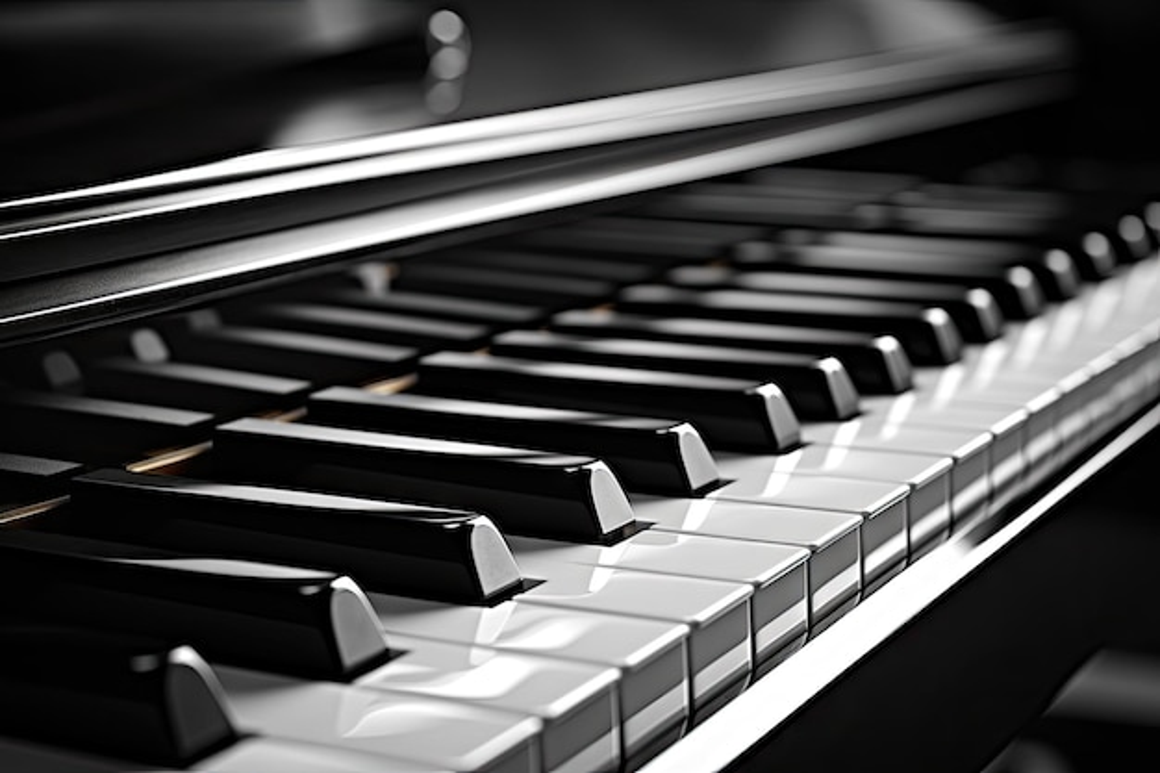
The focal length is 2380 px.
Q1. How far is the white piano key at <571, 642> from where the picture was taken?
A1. Approximately 36.0 centimeters.

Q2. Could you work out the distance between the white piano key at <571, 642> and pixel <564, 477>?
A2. Approximately 5.1 centimeters.

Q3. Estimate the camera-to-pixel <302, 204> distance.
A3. Approximately 42.9 centimeters.

